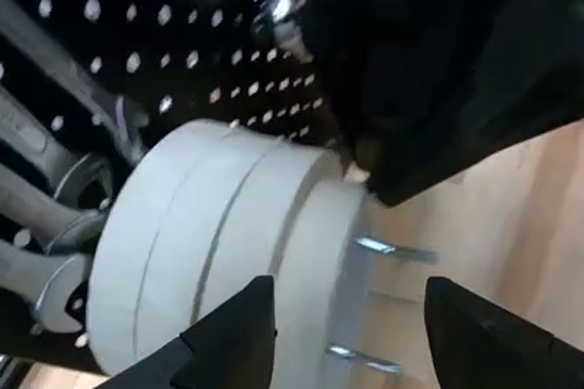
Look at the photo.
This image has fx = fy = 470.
Operator: Which direction and how far sideways to align the fingertips with the silver wrench at (39, 275)?
Robot: Left 10.3 cm
Operator: How far does the arm still need to advance before the fingertips are even with the silver wrench at (39, 275)?
Robot: Around 4.5 cm
